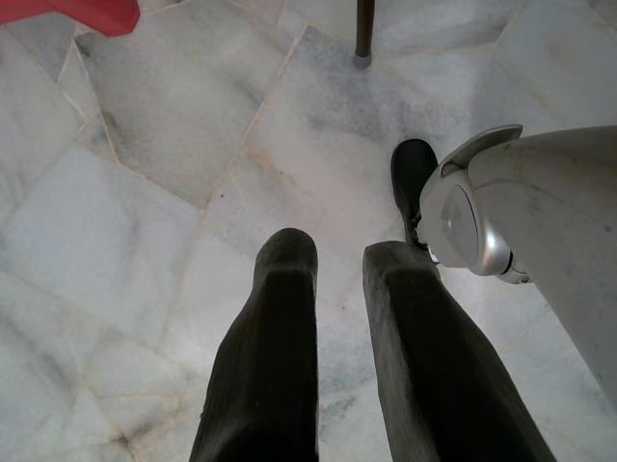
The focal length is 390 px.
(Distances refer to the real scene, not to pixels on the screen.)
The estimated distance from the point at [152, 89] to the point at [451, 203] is 0.536 m.
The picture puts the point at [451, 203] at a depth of 0.297 m.
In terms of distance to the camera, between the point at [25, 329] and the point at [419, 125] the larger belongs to the point at [25, 329].
